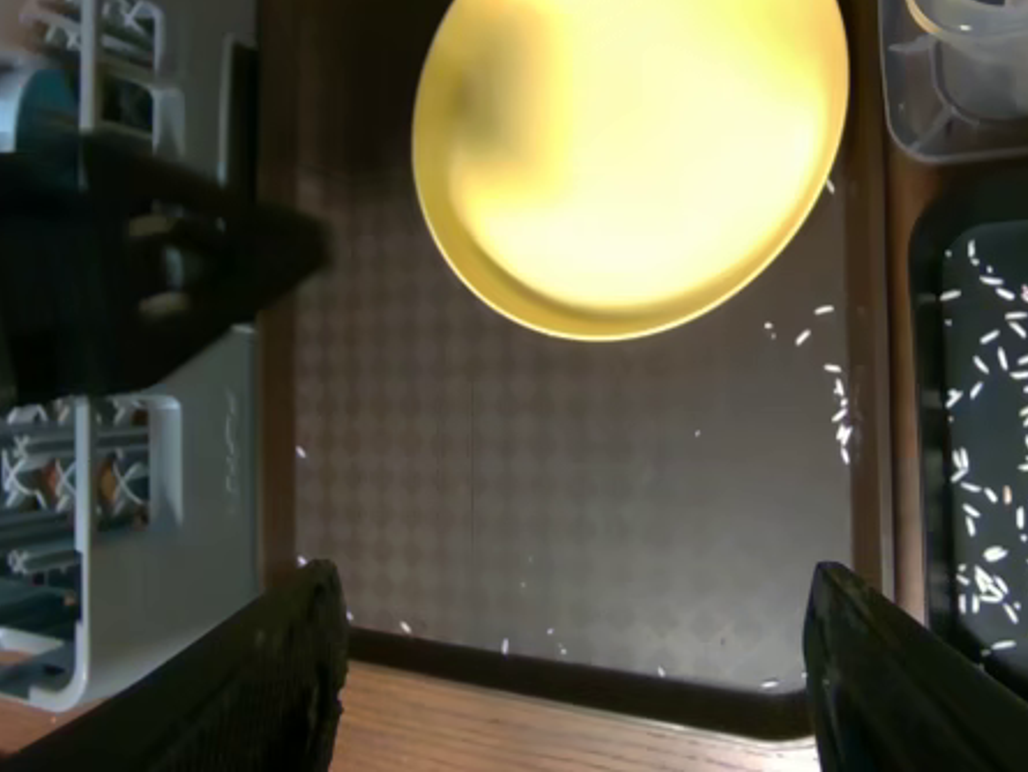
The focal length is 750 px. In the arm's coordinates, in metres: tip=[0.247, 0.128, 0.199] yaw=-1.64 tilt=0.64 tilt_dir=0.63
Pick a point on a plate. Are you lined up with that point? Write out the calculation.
Plate: pixel (636, 77)
Where the gripper would land if lowered vertically: (808, 470)
Error right in the picture ≈ -0.067 m
Error up in the picture ≈ 0.162 m
Picture right, in the arm's axes = (cos(yaw), sin(yaw)) = (cos(-1.64), sin(-1.64)) = (-0.069, -0.998)
Picture up, in the arm's axes = (-sin(yaw), cos(yaw)) = (0.998, -0.069)
Move = error right · picture right + error up · picture up = -0.067 · (-0.069, -0.998) + 0.162 · (0.998, -0.069) = (0.166, 0.056) m
New position = tip + move = (0.247, 0.128) + (0.166, 0.056) = (0.413, 0.184) m
Length of the move = √(0.166² + 0.056²) = 0.175 m
Lined up (within 0.02 m)? 0.175 ≥ 0.02, so no
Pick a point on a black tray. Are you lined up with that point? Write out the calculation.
Black tray: pixel (996, 206)
Where the gripper would land if lowered vertically: (808, 470)
Error right in the picture ≈ 0.065 m
Error up in the picture ≈ 0.095 m
Picture right, in the arm's axes = (cos(yaw), sin(yaw)) = (cos(-1.64), sin(-1.64)) = (-0.069, -0.998)
Picture up, in the arm's axes = (-sin(yaw), cos(yaw)) = (0.998, -0.069)
Move = error right · picture right + error up · picture up = 0.065 · (-0.069, -0.998) + 0.095 · (0.998, -0.069) = (0.090, -0.071) m
New position = tip + move = (0.247, 0.128) + (0.090, -0.071) = (0.337, 0.057) m
Length of the move = √(0.090² + (-0.071)²) = 0.115 m
Lined up (within 0.02 m)? 0.115 ≥ 0.02, so no
